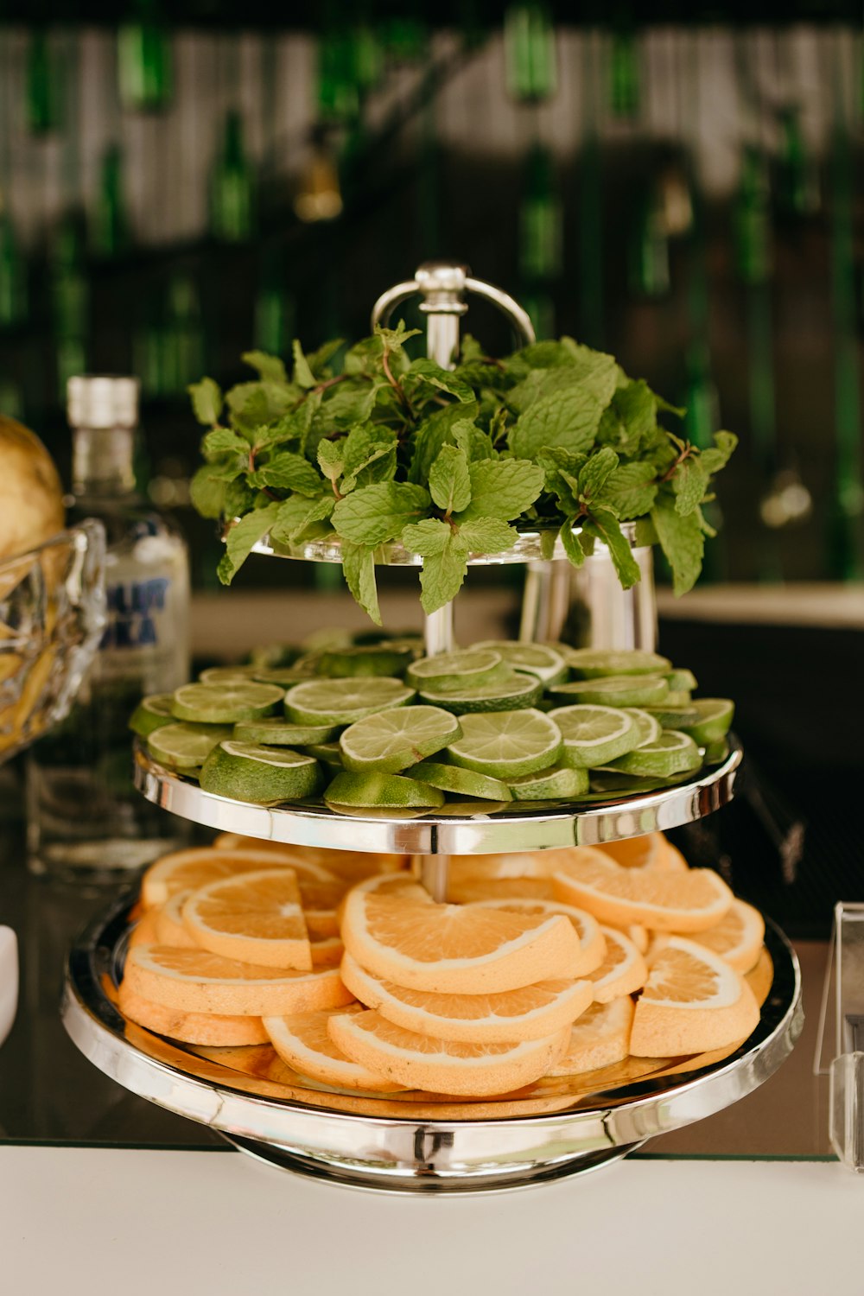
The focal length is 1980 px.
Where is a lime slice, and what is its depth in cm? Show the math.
Position in the image: (344, 699)
Edges: (285, 707), (414, 691)
Apparent span = √((414 - 285)² + (707 - 691)²) = 130 px
True span ≈ 5.4 cm
Depth = focal length × true span / apparent span = 1980 × 5.4 / 130 = 82.2 cm
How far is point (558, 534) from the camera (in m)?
0.79
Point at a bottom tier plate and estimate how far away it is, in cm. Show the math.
Position in the image: (415, 1121)
Edges: (73, 1038), (752, 1090)
Apparent span = √((752 - 73)² + (1090 - 1038)²) = 681 px
True span ≈ 25.6 cm
Depth = focal length × true span / apparent span = 1980 × 25.6 / 681 = 74.4 cm
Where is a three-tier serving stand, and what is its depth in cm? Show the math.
Position in the image: (431, 839)
Edges: (380, 1189), (529, 320)
Apparent span = √((529 - 380)² + (1189 - 320)²) = 882 px
True span ≈ 33.5 cm
Depth = focal length × true span / apparent span = 1980 × 33.5 / 882 = 75.2 cm
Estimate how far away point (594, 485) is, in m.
0.78
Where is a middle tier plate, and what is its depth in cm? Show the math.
Position in the image: (446, 821)
Edges: (135, 784), (721, 805)
Apparent span = √((721 - 135)² + (805 - 784)²) = 586 px
True span ≈ 22.3 cm
Depth = focal length × true span / apparent span = 1980 × 22.3 / 586 = 75.3 cm
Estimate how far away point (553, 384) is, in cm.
82.4
